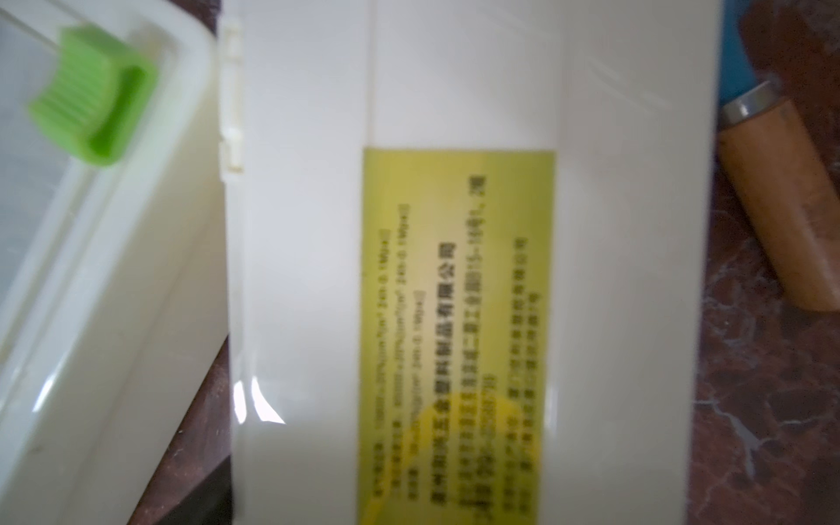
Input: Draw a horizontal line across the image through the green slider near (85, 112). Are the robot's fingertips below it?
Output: yes
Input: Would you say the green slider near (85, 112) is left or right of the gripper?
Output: left
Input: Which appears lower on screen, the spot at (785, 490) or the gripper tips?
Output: the spot at (785, 490)
